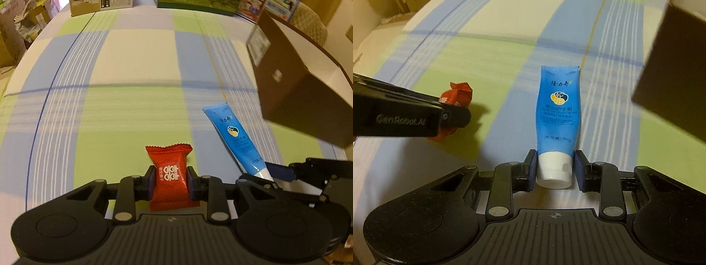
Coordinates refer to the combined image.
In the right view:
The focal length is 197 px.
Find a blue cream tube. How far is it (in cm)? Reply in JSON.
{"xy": [559, 108], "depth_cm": 16.8}
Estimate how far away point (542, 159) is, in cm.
13.4
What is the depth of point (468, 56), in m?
0.249
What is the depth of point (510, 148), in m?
0.178
